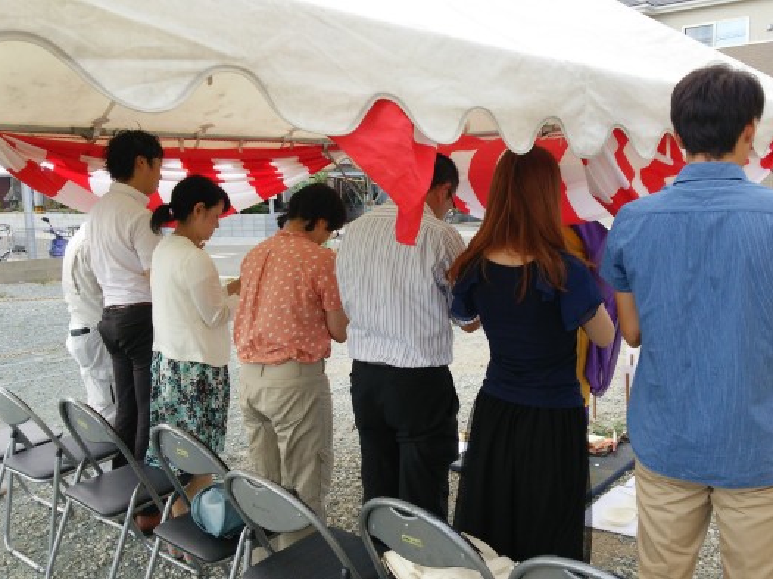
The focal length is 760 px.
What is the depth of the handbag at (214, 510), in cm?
247.5
